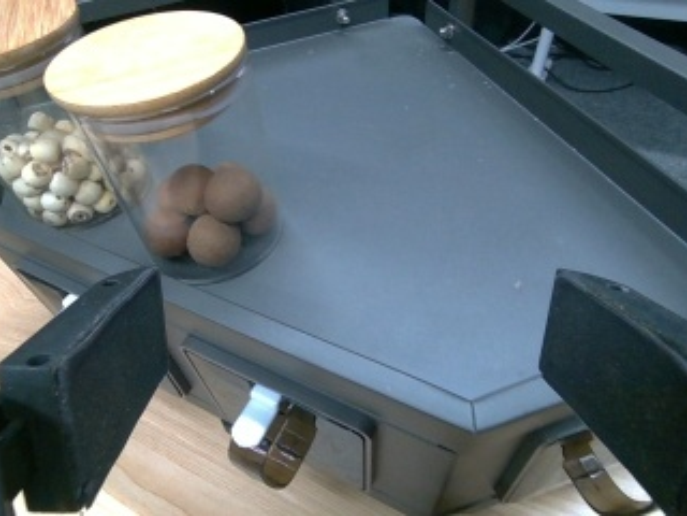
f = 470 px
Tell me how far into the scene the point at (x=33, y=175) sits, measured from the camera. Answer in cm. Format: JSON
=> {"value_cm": 19.5}
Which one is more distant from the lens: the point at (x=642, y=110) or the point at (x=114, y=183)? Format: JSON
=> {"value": "point at (x=642, y=110)"}
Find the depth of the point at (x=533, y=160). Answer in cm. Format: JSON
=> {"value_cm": 23.5}
